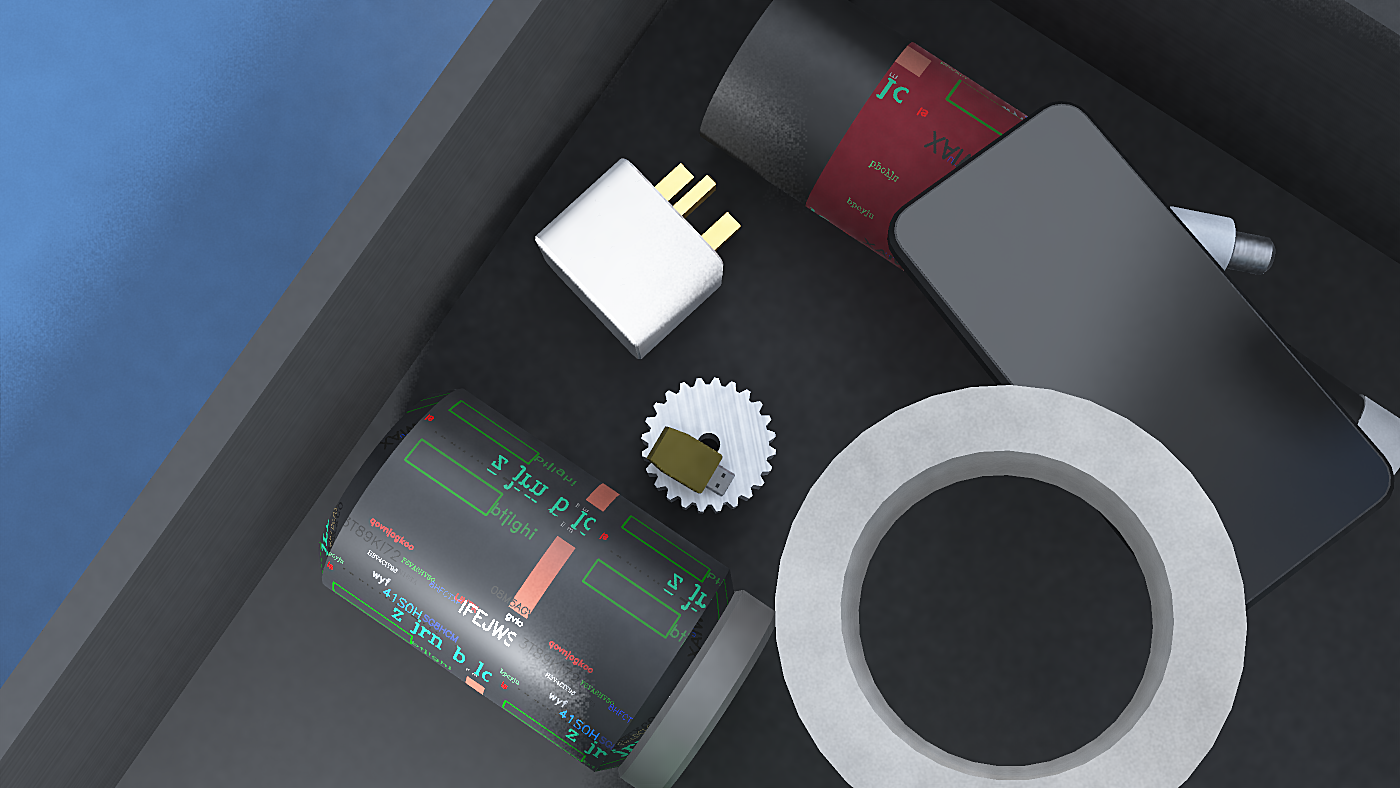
Input: Range to the gear at (720,425)?
Output: The scene depth at the gear at (720,425) is 468 millimetres.
Input: Could you check which is nearer to the camera, the phone at (1139,333) or the point at (521,265)?
Output: Between the phone at (1139,333) and the point at (521,265), the one more in the foreground is the phone at (1139,333).
Input: How far would I have to move to get from the plug at (638,252) to the point at (1015,530) in a straight line?
Output: The straight-line distance between the plug at (638,252) and the point at (1015,530) is 153 millimetres.
Input: What is the direct line distance between the gear at (720,425) and the phone at (1139,333)?
Output: Between the gear at (720,425) and the phone at (1139,333), the distance is 131 millimetres.
Input: is the camera less than 700 millimetres away from the plug at (638,252)
True or false?
Output: True
